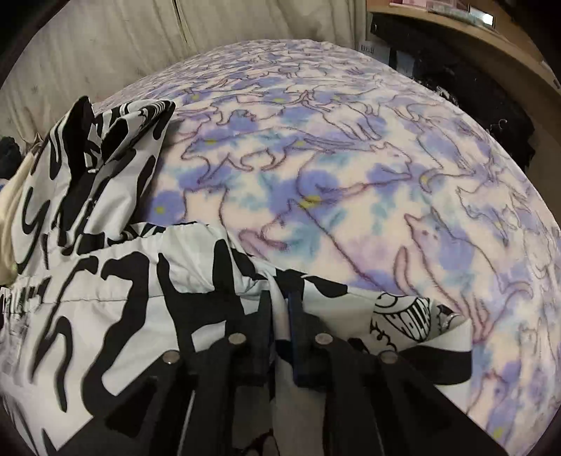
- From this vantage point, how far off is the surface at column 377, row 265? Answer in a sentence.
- The range from the camera to the surface at column 377, row 265 is 12.1 cm.
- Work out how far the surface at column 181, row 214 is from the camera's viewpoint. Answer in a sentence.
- From the lens, the surface at column 181, row 214 is about 15.9 cm away.
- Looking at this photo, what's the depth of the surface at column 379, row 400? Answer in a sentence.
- The surface at column 379, row 400 appears at a camera distance of 5.0 cm.
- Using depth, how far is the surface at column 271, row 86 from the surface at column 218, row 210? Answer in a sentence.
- The distance from the surface at column 271, row 86 to the surface at column 218, row 210 is 25.6 cm.
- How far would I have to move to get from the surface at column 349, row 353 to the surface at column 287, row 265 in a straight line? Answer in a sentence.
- The straight-line distance between the surface at column 349, row 353 and the surface at column 287, row 265 is 7.1 cm.
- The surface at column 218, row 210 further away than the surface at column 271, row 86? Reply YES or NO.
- NO
